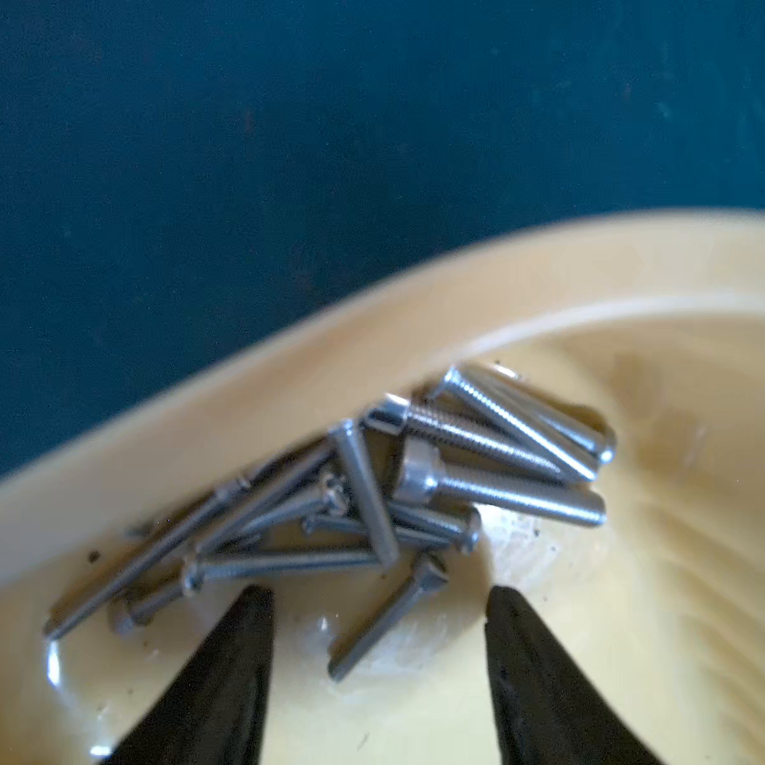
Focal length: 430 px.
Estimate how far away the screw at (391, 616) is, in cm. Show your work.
Real size ~ 3.7 cm
Edge pixels: (337, 680), (440, 559)
Size in pixels = sqrt((440 - 337)**2 + (680 - 559)**2) = 159 px
Depth = focal length * real size / size in pixels = 430 * 3.7 / 159 = 10.0 cm
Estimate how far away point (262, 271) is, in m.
0.08
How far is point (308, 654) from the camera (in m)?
0.10
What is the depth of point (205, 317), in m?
0.08
